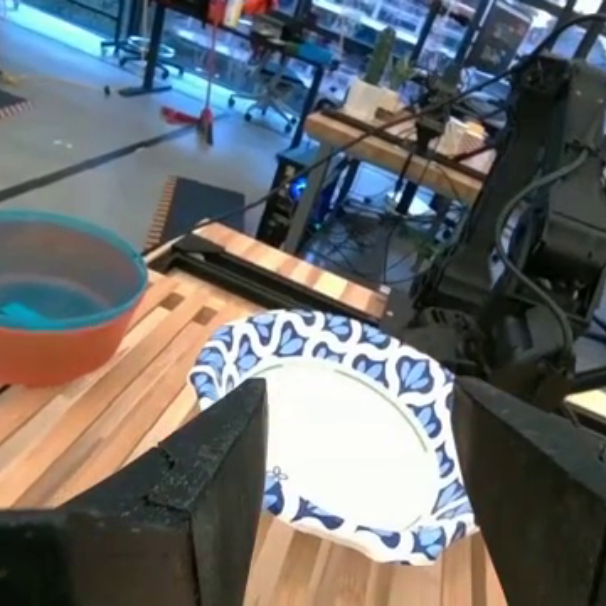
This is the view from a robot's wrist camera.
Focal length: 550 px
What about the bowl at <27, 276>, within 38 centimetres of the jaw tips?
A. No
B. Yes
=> B
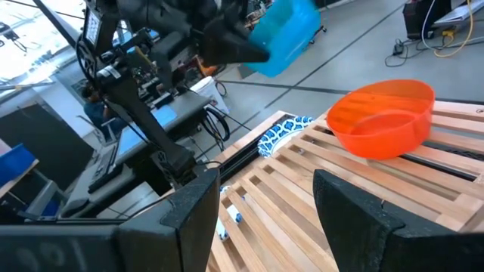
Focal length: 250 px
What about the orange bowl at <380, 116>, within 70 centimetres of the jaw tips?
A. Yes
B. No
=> A
